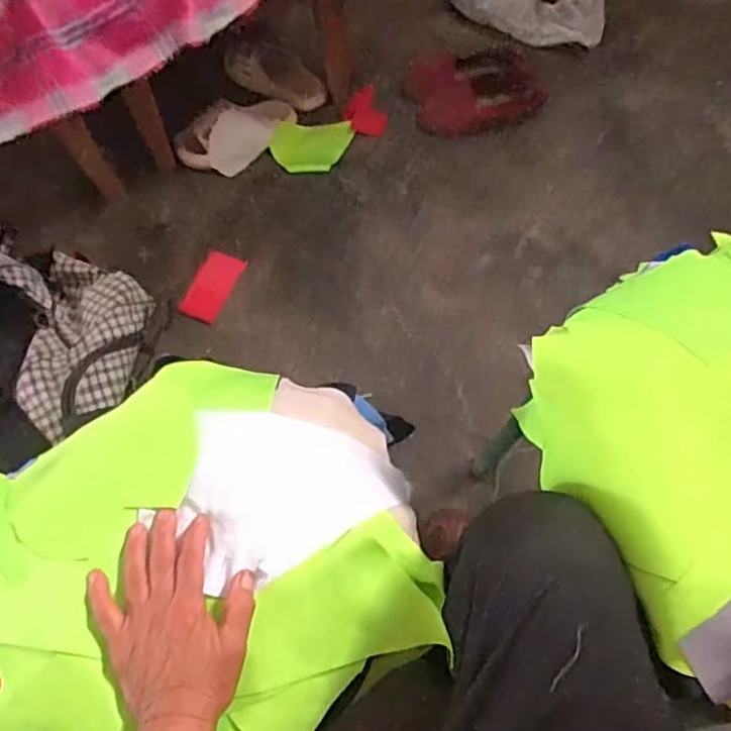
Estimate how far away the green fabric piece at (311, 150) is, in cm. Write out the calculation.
Edge pixels: (267, 146), (349, 146)
Physical span: about 14.9 cm
Apparent span = 349 - 267 = 82 px
Focal length: about 640 px
Depth = focal length * physical span / apparent span = 640 * 14.9 / 82 = 116.3 cm
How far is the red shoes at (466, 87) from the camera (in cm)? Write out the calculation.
Edge pixels: (407, 97), (541, 87)
Physical span: about 25.4 cm
Apparent span = sqrt((541 - 407)^2 + (97 - 87)^2) = 134 px
Depth = focal length * physical span / apparent span = 640 * 25.4 / 134 = 121.3 cm
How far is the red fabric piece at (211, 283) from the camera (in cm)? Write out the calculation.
Edge pixels: (229, 255), (193, 319)
Physical span: about 12.1 cm
Apparent span = sqrt((229 - 193)^2 + (319 - 255)^2) = 73 px
Depth = focal length * physical span / apparent span = 640 * 12.1 / 73 = 106.1 cm
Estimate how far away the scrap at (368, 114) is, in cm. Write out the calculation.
Edge pixels: (356, 90), (378, 137)
Physical span: about 9.6 cm
Apparent span = sqrt((378 - 356)^2 + (137 - 90)^2) = 52 px
Depth = focal length * physical span / apparent span = 640 * 9.6 / 52 = 118.2 cm
